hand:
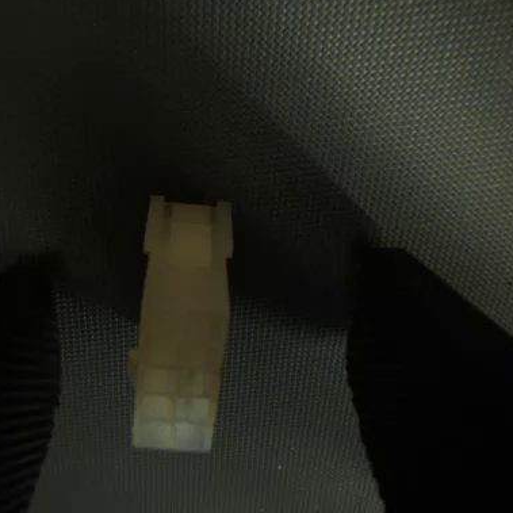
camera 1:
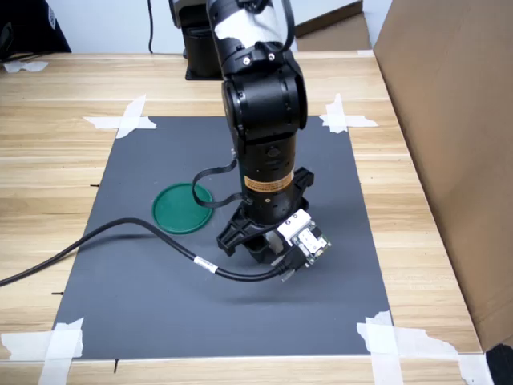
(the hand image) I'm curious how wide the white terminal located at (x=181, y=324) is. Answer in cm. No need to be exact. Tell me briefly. About 1 centimetre, judging by the image.
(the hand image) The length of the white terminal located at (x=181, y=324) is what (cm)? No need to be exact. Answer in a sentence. I'd put the white terminal located at (x=181, y=324) at 4 centimetres.
